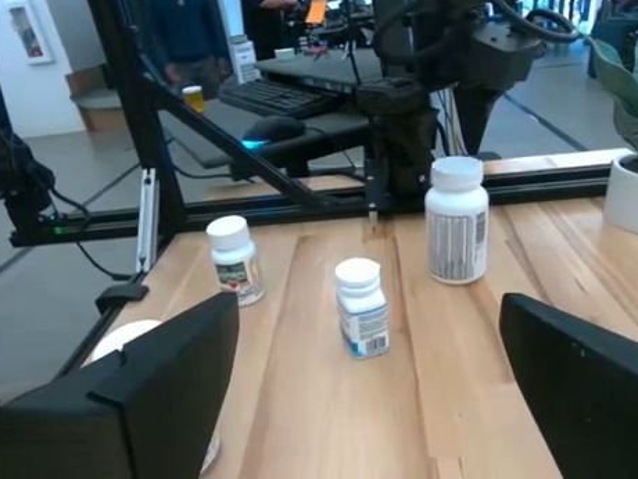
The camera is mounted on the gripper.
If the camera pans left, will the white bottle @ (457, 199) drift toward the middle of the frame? No.
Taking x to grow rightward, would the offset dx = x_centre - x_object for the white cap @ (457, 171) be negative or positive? Negative.
